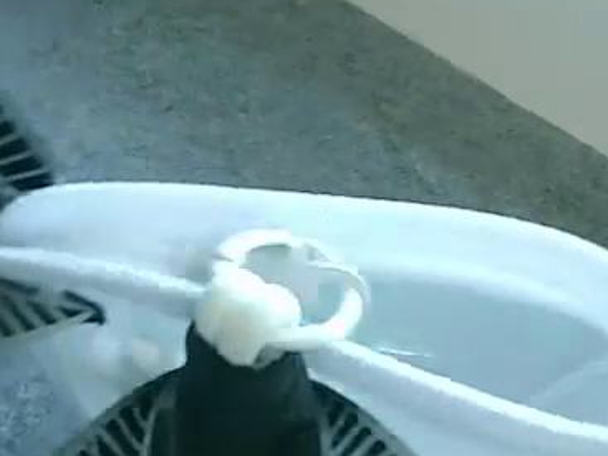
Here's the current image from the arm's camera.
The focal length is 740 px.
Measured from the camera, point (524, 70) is 0.530m away.
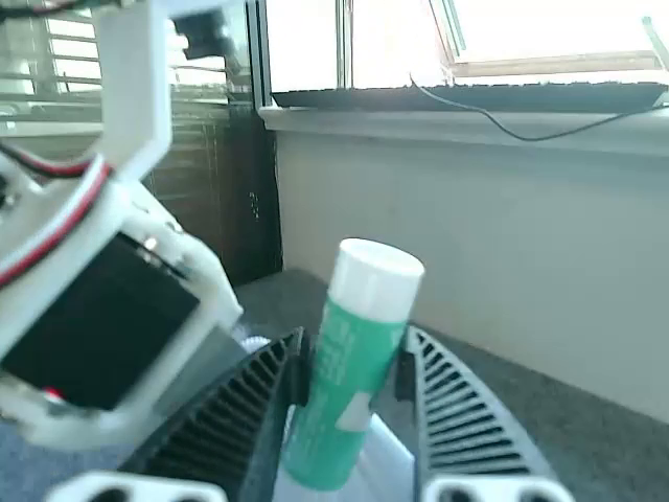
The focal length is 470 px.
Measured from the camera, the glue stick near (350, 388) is 0.116m away.
